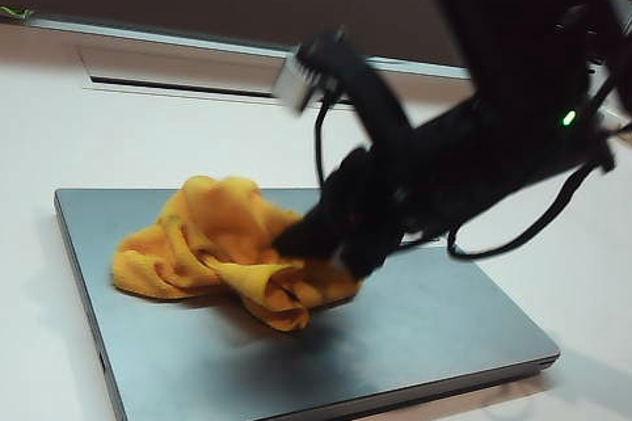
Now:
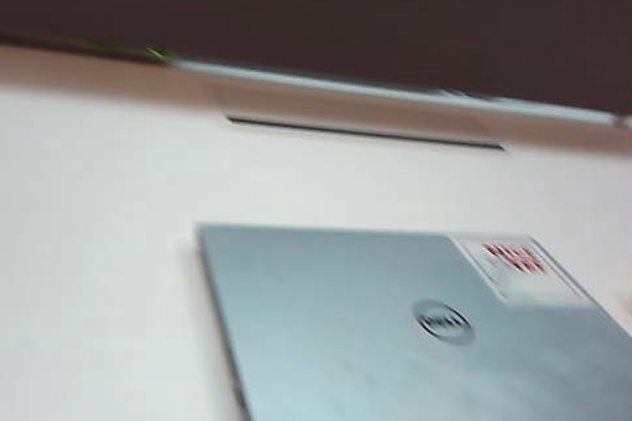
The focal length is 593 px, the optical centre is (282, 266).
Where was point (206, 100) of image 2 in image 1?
[65, 59]
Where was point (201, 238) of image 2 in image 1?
[57, 202]
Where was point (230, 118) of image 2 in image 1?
[91, 78]
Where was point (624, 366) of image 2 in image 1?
[478, 299]
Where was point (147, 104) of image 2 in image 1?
out of view
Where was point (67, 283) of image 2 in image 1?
out of view
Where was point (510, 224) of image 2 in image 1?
hidden
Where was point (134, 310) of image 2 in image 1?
out of view
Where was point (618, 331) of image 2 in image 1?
[473, 267]
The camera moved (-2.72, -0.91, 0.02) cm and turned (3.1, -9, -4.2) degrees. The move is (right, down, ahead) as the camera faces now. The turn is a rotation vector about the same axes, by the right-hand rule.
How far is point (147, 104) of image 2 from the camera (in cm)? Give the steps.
Match in image 1: out of view, so can't triangulate
Depth by eye ≈ 65.2 cm
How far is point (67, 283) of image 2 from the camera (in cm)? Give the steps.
Match in image 1: out of view, so can't triangulate
Depth by eye ≈ 40.3 cm
